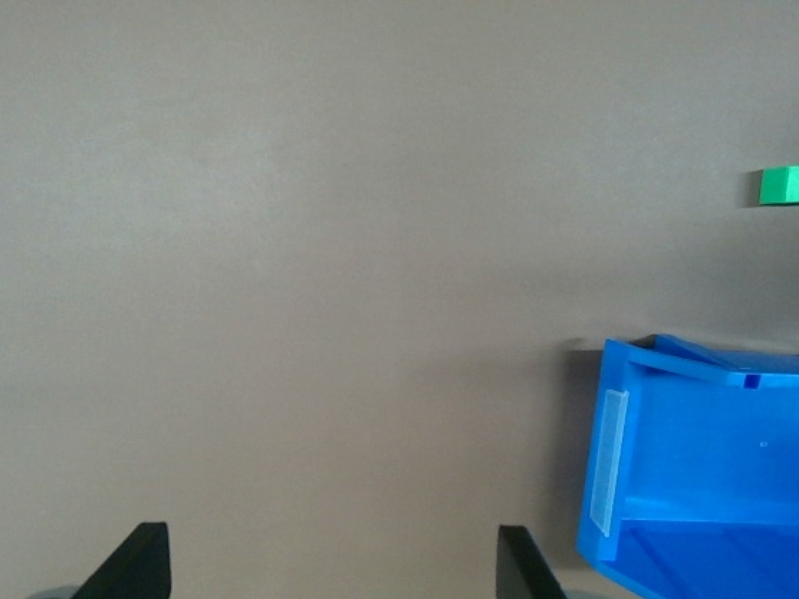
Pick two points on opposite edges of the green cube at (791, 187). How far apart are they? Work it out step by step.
Real span ≈ 3.6 cm
Opposite edges: (791, 165), (791, 204)
Span in the image = 204 − 165 = 39 px
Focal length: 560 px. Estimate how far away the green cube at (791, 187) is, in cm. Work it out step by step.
Depth = focal length × real span ÷ span in the image = 560 × 3.6 ÷ 39 = 51.7 cm
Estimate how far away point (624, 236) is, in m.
0.569
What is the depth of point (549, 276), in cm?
58.0
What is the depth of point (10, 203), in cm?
57.8
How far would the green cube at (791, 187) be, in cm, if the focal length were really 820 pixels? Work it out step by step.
Depth = focal length × real span ÷ span in the image = 820 × 3.6 ÷ 39 = 75.7 cm
